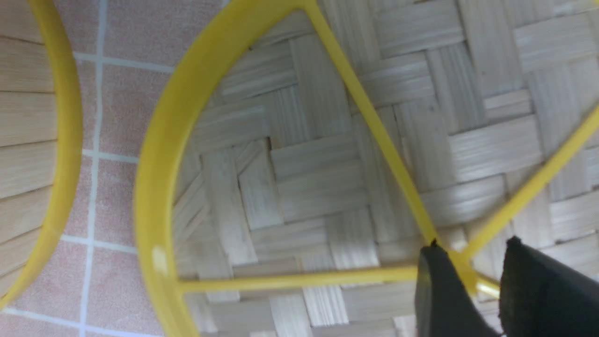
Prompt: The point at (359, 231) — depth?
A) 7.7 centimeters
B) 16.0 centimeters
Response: B)

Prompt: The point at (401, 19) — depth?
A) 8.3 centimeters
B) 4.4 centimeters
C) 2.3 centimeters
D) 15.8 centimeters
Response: D)

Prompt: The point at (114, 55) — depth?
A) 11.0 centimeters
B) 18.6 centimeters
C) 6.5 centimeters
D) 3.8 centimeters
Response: B)

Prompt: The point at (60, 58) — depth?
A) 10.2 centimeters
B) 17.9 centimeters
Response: B)

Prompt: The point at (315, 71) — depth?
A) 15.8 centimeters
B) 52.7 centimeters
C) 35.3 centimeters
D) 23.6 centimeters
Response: A)

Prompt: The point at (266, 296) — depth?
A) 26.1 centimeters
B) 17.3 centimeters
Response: B)

